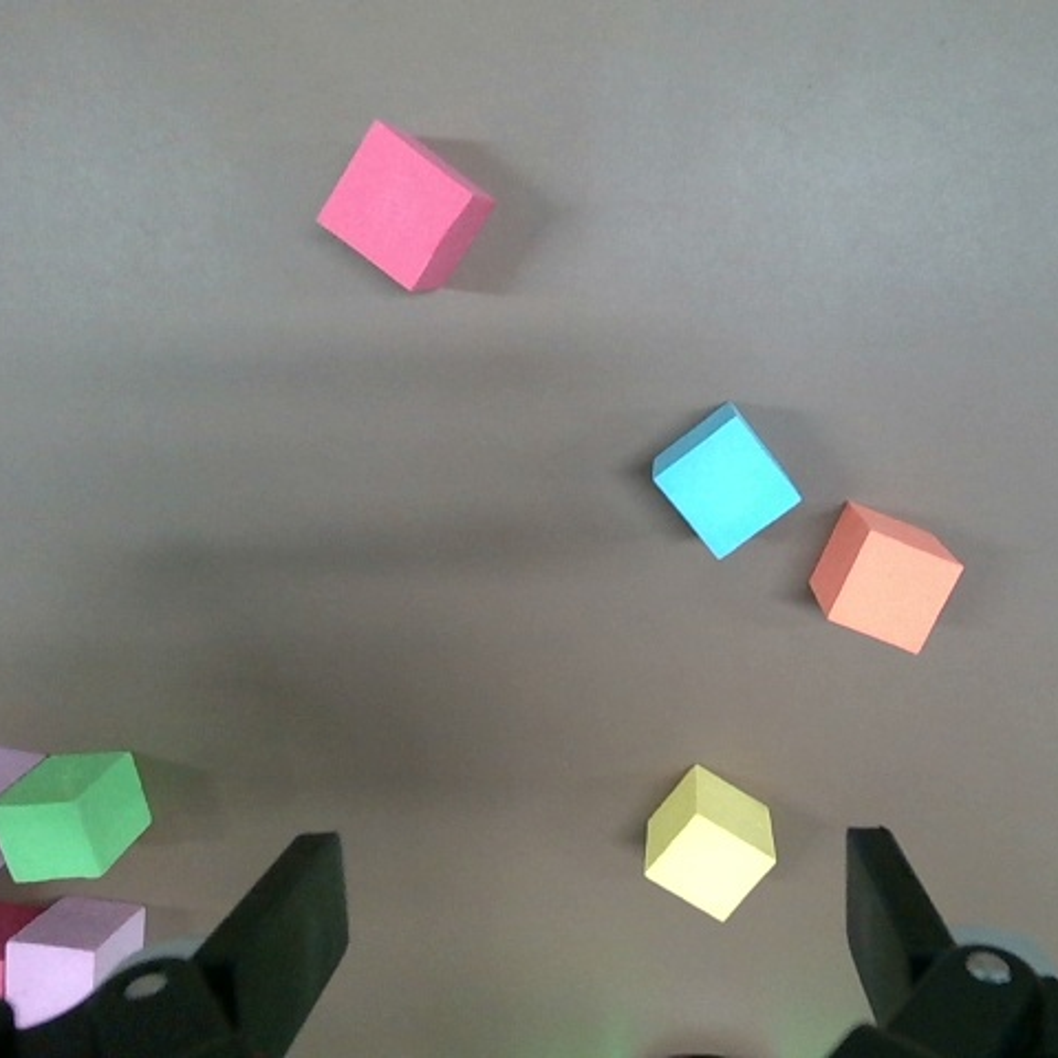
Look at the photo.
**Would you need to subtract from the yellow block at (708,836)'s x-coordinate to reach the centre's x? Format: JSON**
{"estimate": "yes"}

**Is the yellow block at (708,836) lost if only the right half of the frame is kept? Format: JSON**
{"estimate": "no"}

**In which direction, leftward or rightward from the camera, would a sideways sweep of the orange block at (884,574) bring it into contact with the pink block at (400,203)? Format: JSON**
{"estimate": "leftward"}

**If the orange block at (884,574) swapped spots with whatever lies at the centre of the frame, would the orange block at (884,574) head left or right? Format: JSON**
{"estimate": "left"}

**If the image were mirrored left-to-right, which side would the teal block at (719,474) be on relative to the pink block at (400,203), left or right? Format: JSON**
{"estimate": "left"}

